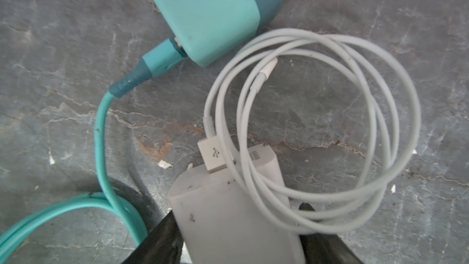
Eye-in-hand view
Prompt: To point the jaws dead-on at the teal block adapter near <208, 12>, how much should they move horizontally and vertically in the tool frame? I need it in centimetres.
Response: 1.3 centimetres to the left / 9.2 centimetres up

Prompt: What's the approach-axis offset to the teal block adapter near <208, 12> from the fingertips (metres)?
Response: About 0.018 metres

